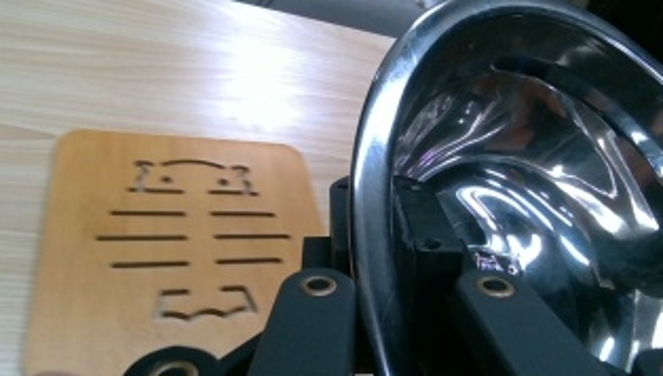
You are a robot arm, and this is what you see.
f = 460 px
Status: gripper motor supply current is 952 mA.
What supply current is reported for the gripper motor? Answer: 952 mA
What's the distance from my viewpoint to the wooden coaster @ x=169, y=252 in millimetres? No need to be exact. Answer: 226 millimeters.
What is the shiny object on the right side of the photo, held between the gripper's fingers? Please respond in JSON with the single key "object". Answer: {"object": "bowl"}
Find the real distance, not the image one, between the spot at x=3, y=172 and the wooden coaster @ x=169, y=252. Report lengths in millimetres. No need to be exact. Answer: 93 millimeters.
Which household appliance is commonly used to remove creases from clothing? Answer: An iron
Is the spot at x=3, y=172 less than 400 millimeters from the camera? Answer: Yes.
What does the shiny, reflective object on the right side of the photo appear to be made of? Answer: It appears to be made of polished metal.
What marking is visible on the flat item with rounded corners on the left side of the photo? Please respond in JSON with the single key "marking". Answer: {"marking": "cut-out slots, including rows of horizontal lines"}
